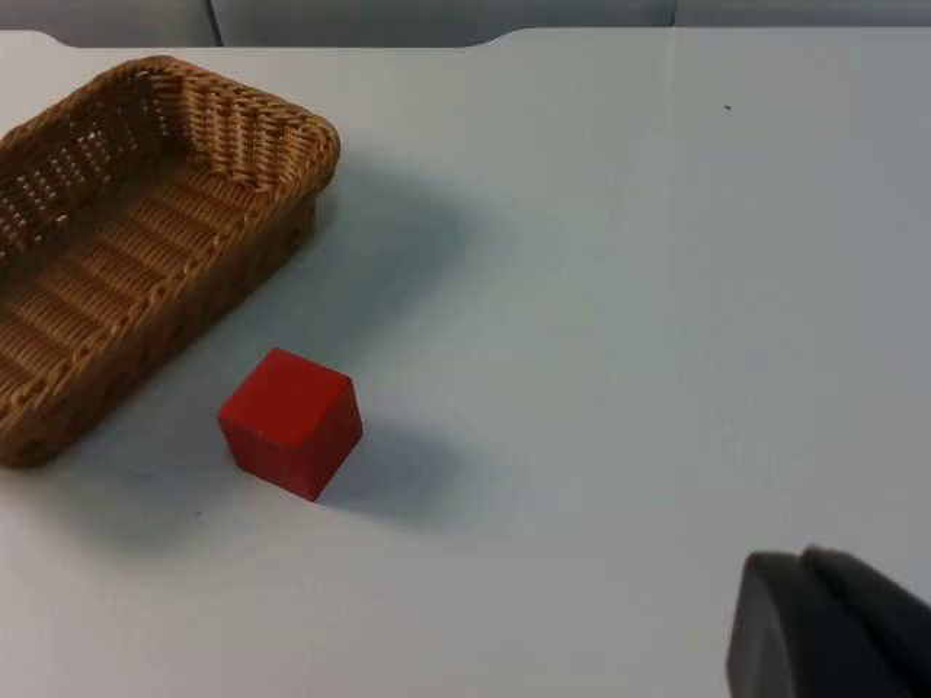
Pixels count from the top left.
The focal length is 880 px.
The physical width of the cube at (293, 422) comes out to 0.07 metres.
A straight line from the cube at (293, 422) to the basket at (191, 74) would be 0.30 metres long.
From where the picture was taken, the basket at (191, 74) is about 0.61 metres away.
